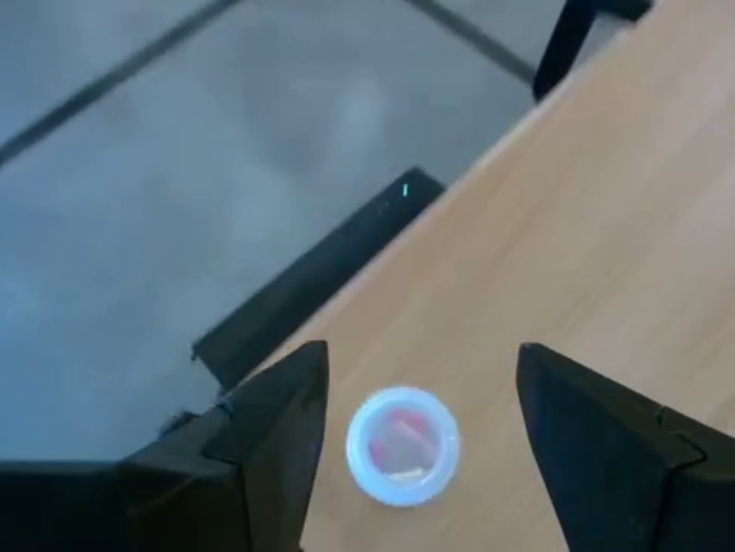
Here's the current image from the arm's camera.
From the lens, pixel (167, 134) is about 1.42m away.
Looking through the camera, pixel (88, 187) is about 1.37m away.
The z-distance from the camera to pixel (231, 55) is 1.51m.
